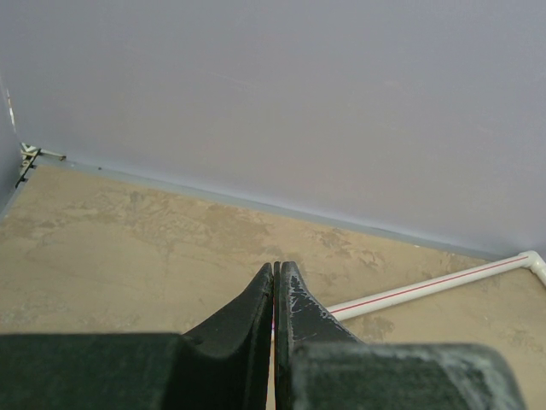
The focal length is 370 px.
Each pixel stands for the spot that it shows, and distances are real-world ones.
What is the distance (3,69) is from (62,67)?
0.253 feet

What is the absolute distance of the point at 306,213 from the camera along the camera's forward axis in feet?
2.260

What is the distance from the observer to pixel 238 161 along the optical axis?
608mm

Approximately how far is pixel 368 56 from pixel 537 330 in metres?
0.634

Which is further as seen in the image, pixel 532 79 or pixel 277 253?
pixel 277 253

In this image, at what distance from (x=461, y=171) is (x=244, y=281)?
0.405 m

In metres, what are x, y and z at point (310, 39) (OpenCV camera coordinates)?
(0.047, -0.200, 0.442)

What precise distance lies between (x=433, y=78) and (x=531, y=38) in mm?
117

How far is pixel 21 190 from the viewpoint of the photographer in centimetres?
55.2

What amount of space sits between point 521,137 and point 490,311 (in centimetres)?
34.2

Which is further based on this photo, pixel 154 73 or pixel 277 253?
pixel 277 253

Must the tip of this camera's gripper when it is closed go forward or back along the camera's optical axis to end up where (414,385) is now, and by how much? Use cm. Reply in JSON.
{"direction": "back", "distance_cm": 11.9}

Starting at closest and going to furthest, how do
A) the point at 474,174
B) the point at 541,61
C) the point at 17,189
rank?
the point at 541,61
the point at 17,189
the point at 474,174

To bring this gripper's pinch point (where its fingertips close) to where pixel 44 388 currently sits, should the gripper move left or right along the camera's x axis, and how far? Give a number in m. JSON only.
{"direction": "left", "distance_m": 0.022}

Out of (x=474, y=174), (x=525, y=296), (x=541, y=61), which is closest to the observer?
(x=541, y=61)

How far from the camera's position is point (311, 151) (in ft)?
1.908

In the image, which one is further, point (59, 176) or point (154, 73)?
point (59, 176)

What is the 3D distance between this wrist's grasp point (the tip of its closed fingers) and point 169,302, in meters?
0.405

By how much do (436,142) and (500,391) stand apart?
0.587 m

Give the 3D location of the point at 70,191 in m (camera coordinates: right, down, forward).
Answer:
(-0.305, -0.020, 0.575)

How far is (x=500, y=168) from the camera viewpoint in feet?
1.941

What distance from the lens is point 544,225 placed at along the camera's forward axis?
70.9cm

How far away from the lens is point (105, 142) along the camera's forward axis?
1.939ft

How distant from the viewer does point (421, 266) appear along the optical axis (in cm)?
69.4

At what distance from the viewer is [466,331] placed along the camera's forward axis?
627 millimetres

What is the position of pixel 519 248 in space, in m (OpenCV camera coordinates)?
(0.552, 0.096, 0.774)

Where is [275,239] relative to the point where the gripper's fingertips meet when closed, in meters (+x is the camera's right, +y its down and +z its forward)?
(0.003, 0.033, 0.483)
